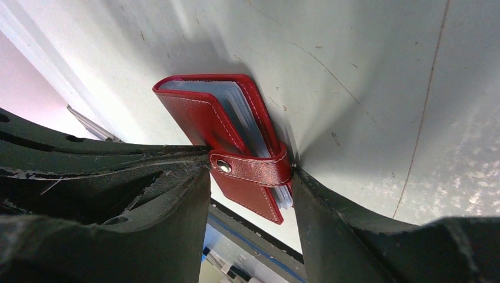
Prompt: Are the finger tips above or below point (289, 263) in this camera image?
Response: above

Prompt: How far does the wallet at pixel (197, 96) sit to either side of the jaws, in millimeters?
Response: left 27 millimeters

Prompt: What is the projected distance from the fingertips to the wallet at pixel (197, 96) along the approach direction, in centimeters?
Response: approx. 1.6 centimeters

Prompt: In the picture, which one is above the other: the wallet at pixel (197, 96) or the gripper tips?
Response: the wallet at pixel (197, 96)

